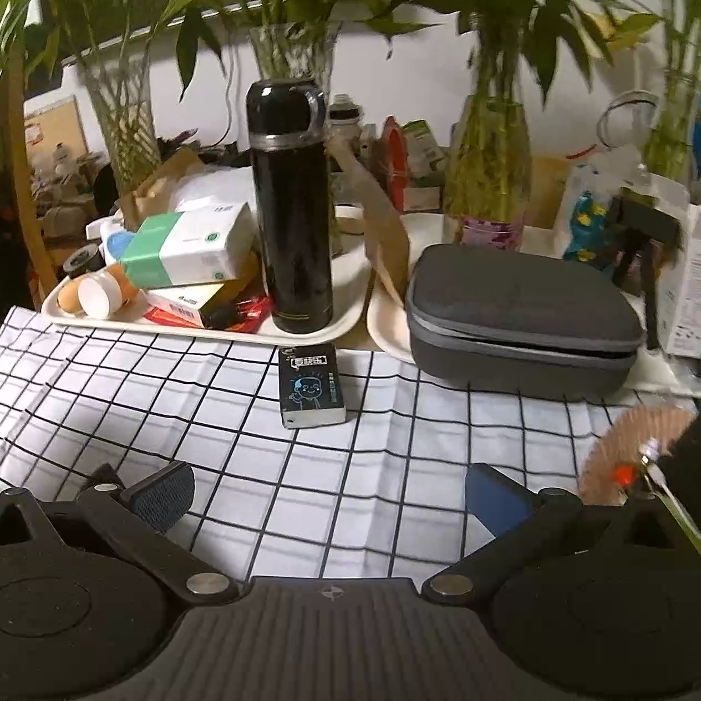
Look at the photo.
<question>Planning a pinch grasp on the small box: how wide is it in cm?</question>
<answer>5.0 centimeters</answer>
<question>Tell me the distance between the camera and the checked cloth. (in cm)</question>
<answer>36.5 centimeters</answer>
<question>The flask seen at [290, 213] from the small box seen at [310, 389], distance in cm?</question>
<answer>14.9 centimeters</answer>
